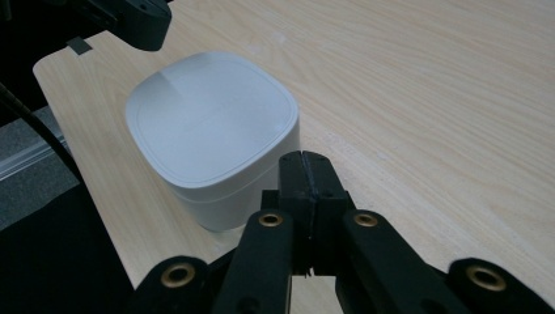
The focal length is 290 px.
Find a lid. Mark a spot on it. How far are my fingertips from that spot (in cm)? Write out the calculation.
Where the fingertips would meet: pixel (299, 173), depth ~ 11.2 cm
Lid: pixel (212, 111), depth ~ 13.6 cm
Ahead = object depth - fingertip depth = 13.6 - 11.2 = 2.4 cm
Right of the fingertips ~ -4.0 cm
Down from the fingertips ~ -2.8 cm
Distance = sqrt(ahead**2 + right**2 + down**2) = sqrt(2.4**2 + (-4.0)**2 + (-2.8)**2) = 5.4 cm
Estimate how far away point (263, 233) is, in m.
0.065
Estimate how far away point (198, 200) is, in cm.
12.4
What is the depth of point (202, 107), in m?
0.138
